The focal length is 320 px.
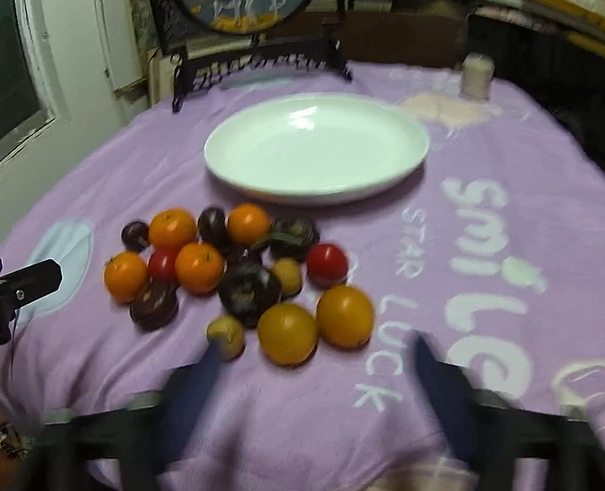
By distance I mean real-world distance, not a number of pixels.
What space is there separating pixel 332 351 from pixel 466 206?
0.198 m

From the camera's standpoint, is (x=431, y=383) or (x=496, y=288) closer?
(x=431, y=383)

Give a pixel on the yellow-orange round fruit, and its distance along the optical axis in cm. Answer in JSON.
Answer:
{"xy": [288, 334], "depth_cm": 17.1}

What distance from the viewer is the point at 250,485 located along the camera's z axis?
0.412ft

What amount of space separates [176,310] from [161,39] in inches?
24.14

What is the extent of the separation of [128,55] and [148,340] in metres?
1.650

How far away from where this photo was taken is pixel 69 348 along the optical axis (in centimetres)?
19.0

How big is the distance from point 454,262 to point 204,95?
2.095 ft

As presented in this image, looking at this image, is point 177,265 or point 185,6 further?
point 185,6

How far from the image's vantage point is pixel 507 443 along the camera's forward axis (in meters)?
0.051

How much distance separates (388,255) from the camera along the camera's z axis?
242 millimetres

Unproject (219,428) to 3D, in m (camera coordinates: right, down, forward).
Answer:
(-0.048, 0.102, 0.151)

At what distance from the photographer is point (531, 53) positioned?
161.2 cm

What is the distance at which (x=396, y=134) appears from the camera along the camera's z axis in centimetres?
36.4

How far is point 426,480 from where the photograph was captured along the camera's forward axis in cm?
11.7

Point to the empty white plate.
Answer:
(241, 178)

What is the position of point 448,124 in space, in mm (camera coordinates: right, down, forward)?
(219, -187, 416)

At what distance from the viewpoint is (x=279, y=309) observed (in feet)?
0.594

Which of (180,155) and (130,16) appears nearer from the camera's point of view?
(180,155)
